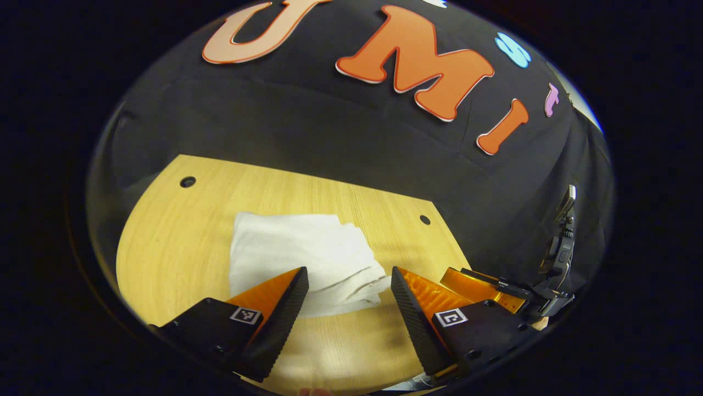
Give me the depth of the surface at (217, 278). The camera is 22.0 cm from the surface at (217, 278).
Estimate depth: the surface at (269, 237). Somewhere near 32.4 cm.
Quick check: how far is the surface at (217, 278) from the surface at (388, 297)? Close to 33.2 cm.
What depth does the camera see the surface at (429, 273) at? 36.4 cm.
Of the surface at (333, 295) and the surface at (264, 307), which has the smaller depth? Looks like the surface at (264, 307).
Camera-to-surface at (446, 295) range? Approximately 9.4 cm.
